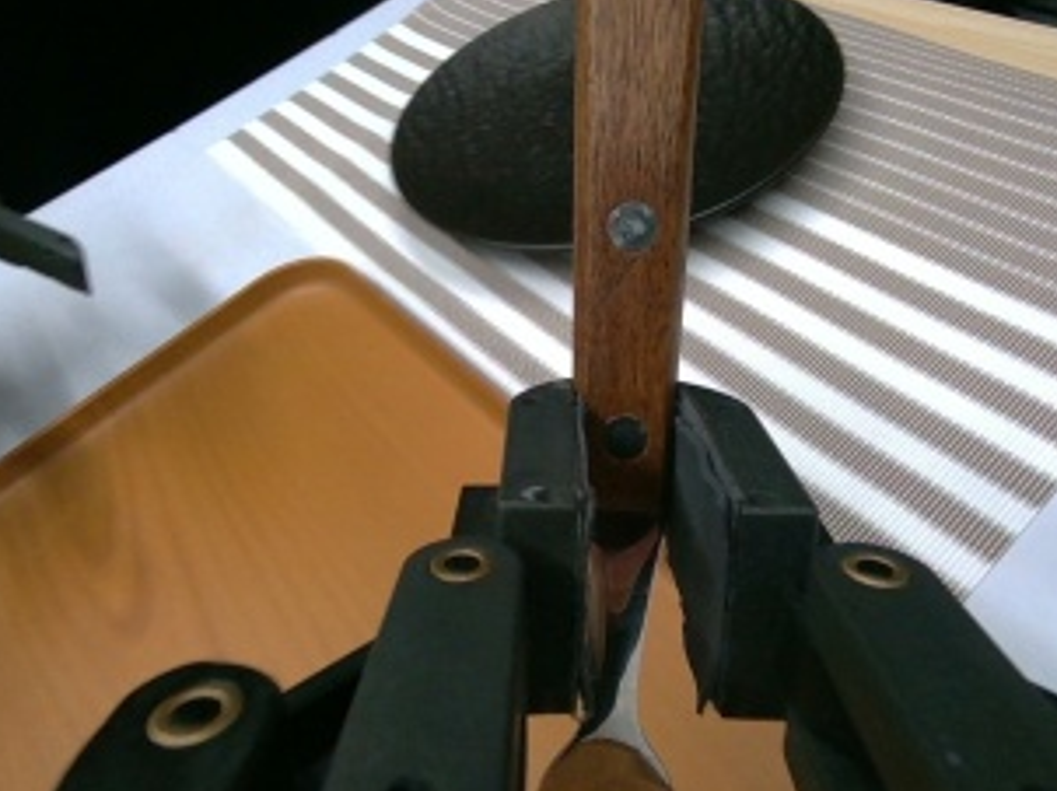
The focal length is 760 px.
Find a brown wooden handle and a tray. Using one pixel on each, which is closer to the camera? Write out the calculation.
Brown wooden handle: at (638, 12), depth ~ 7.7 cm
Tray: at (197, 526), depth ~ 27.8 cm
Depths: 7.7 < 27.8
Closer to the camera: brown wooden handle
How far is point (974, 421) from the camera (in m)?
0.236
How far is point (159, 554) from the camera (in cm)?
27.5
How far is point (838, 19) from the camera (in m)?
0.388
